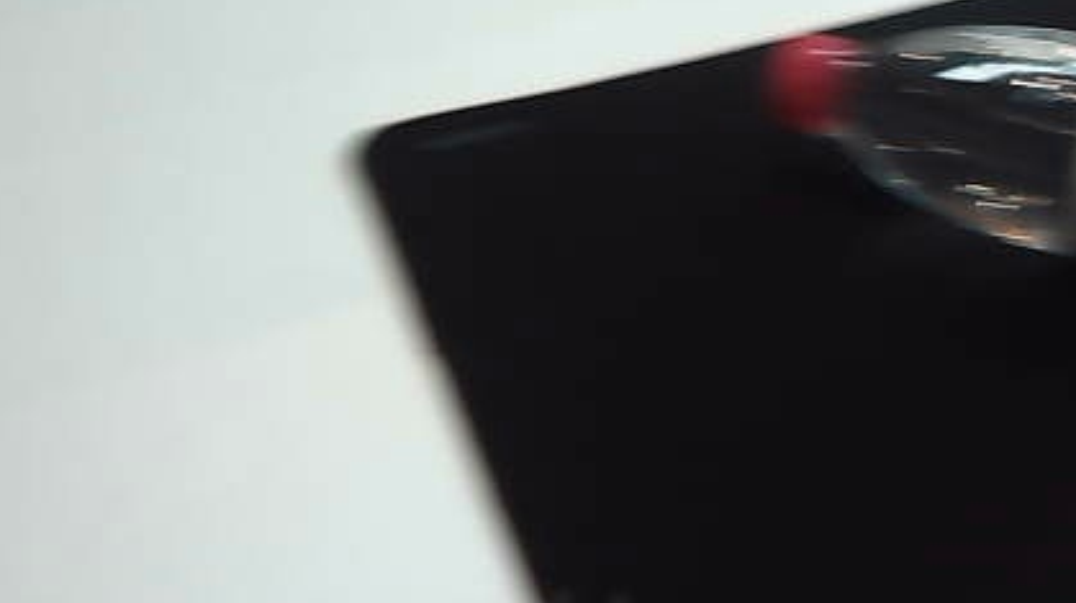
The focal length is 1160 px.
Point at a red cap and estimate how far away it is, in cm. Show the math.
Position in the image: (807, 73)
Edge pixels: (791, 126), (821, 34)
Size in pixels = √((821 − 791)² + (126 − 34)²) = 97 px
Actual size ≈ 3.0 cm
Distance = focal length × actual size ÷ size in pixels = 1160 × 3.0 ÷ 97 = 35.9 cm
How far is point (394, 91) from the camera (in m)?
0.436
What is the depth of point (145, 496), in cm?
27.6
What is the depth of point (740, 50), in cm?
45.6
